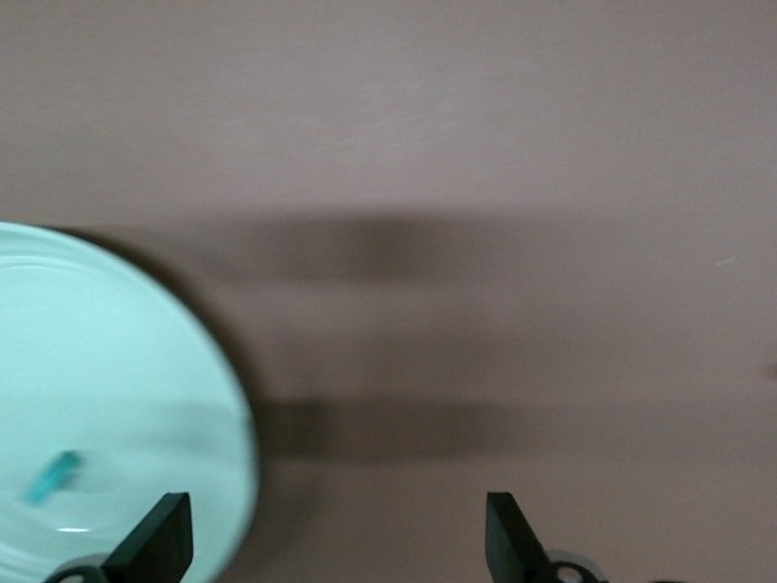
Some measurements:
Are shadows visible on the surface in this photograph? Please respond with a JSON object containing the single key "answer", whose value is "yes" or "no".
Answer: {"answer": "yes"}
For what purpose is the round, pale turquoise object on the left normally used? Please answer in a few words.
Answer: Holding or serving food
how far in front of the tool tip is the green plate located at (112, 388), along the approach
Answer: About 6.7 cm.
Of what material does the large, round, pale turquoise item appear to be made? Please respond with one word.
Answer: Plastic
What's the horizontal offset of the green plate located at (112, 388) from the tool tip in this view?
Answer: Left: 11.0 cm.
